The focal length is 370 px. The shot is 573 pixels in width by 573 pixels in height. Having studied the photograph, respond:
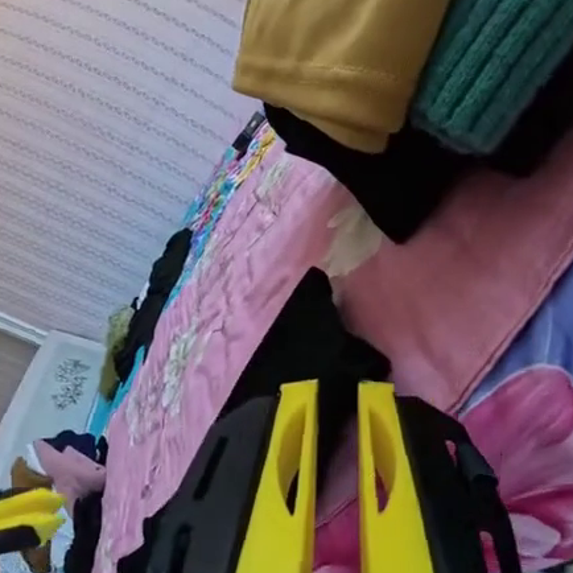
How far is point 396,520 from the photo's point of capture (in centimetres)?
6.2

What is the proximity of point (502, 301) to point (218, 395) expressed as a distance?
0.26m

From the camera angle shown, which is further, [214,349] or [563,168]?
[214,349]

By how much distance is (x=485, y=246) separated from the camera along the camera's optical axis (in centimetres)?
15.2

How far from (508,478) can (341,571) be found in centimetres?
10.0

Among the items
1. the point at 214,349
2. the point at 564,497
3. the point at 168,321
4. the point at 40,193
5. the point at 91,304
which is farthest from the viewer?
the point at 91,304

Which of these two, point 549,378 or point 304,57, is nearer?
point 549,378

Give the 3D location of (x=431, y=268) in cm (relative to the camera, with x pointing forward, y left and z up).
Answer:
(17.5, -6.9, 1.1)

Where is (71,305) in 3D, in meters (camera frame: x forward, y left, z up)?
(1.874, 1.158, -0.045)

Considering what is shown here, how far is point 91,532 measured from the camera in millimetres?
589

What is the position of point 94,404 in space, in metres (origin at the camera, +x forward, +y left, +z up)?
(1.609, 0.933, -0.507)

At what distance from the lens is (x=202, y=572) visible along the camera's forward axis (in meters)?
0.05

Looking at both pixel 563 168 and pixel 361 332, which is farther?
pixel 361 332

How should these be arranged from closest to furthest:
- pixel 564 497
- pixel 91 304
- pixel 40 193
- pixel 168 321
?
pixel 564 497 < pixel 168 321 < pixel 40 193 < pixel 91 304

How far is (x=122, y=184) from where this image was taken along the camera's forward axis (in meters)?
1.60

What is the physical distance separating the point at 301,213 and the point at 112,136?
144.8 cm

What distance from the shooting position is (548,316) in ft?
0.39

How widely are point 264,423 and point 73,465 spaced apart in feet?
3.03

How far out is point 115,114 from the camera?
1410 millimetres

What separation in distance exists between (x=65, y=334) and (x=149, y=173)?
1.02m

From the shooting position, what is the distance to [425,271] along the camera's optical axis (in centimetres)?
17.7

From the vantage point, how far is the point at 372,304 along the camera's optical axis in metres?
0.20

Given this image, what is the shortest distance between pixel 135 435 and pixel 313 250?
1.857 ft
